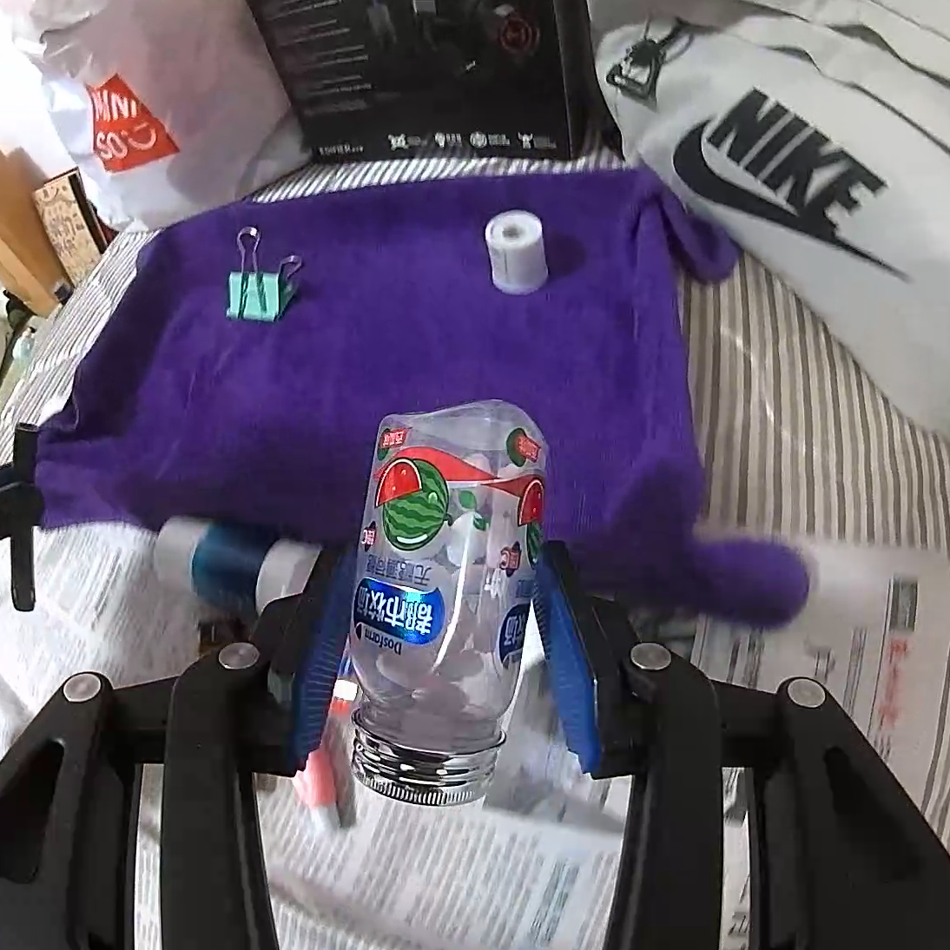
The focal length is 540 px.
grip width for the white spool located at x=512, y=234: 3 cm
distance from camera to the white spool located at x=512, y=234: 26 cm
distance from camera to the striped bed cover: 20 cm
